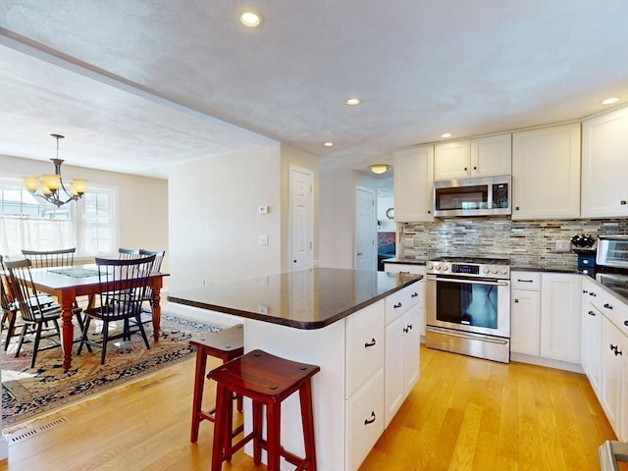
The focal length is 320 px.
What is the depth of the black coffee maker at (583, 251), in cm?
295.3
